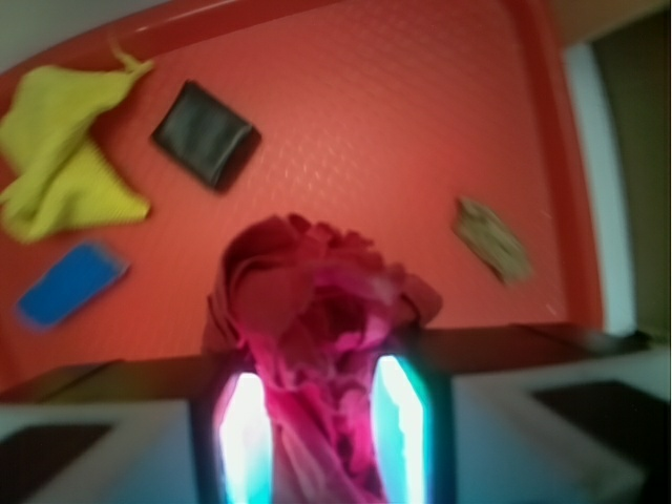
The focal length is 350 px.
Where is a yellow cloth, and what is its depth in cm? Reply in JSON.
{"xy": [66, 188], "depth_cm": 17.4}
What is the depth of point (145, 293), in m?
0.209
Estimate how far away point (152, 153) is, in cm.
19.8
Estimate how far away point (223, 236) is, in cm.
20.6
